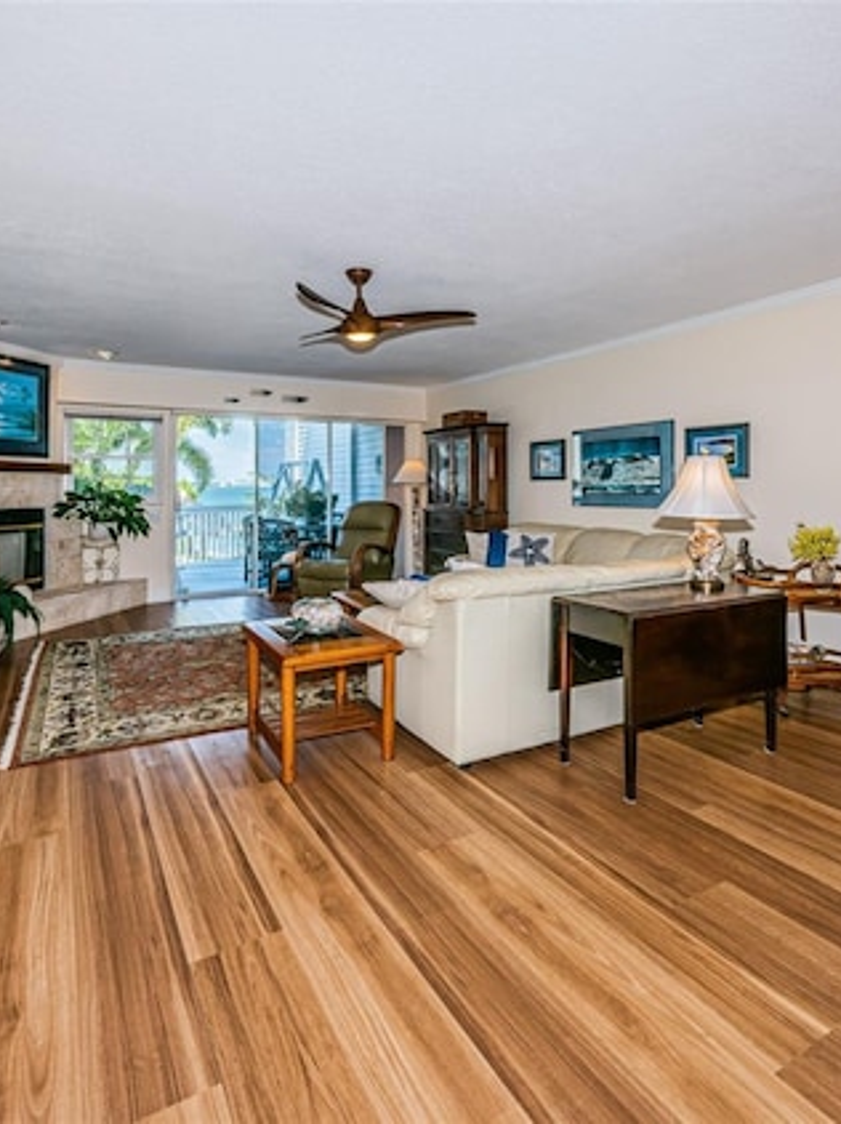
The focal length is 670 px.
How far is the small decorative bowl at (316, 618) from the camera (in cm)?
307.3
